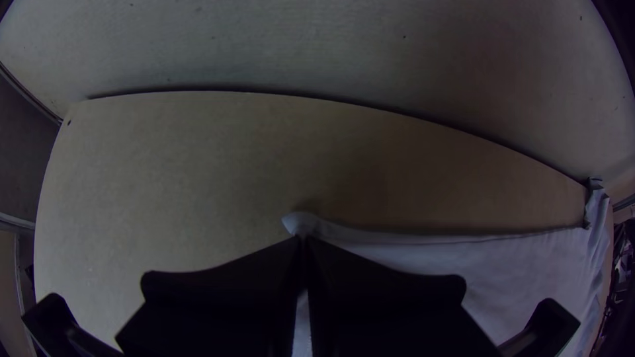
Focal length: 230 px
point (289, 55) or point (370, 26) nearer to camera point (370, 26)
Point (429, 133) is further than point (380, 248) by how much? Report lengths in mm. 27
Say whether point (252, 149) is located less than 76 mm from the camera that shot this. No.
Give me the depth of point (368, 118). Report lengths in mm. 144
What's the camera depth reading for point (135, 244)? Report lengths in mm. 115
